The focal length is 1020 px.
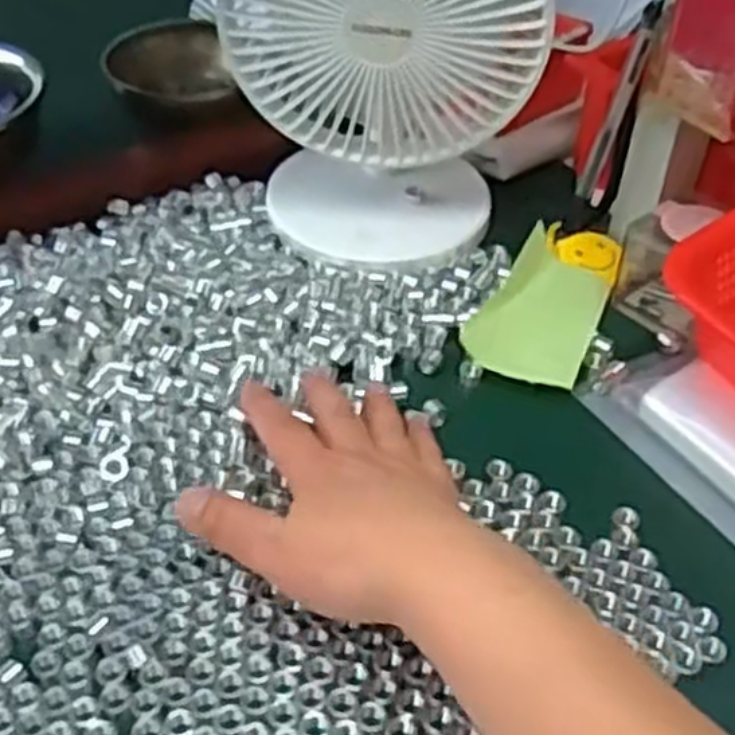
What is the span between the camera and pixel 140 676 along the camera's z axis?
15.28 inches

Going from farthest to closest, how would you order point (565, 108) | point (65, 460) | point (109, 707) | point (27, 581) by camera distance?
point (565, 108)
point (65, 460)
point (27, 581)
point (109, 707)

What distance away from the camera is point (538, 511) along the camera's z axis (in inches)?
17.87

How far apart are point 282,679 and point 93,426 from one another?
0.161 meters

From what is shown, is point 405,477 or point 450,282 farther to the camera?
point 450,282

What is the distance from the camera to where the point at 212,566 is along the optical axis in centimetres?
42.6

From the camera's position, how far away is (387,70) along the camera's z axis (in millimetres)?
525

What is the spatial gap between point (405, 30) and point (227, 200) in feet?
0.535

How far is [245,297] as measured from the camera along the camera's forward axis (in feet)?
1.749

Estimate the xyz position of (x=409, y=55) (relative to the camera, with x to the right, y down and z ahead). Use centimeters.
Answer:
(2.1, -15.8, 51.6)

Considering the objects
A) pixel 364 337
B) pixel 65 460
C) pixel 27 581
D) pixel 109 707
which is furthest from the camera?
pixel 364 337

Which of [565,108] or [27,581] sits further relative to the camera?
[565,108]

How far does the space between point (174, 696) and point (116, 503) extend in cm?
10.0

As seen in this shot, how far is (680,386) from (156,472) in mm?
253

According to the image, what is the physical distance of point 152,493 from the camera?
1.490 ft

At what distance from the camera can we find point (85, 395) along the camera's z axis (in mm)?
493

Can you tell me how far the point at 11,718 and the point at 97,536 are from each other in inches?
3.36

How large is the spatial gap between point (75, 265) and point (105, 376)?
0.208 ft

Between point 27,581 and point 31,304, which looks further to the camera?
point 31,304

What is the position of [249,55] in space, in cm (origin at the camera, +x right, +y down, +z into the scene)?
(-6.1, -16.2, 52.7)

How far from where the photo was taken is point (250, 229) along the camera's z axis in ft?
1.964

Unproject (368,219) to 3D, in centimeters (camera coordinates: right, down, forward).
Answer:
(0.1, -8.8, 60.4)

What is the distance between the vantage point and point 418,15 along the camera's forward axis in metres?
0.502
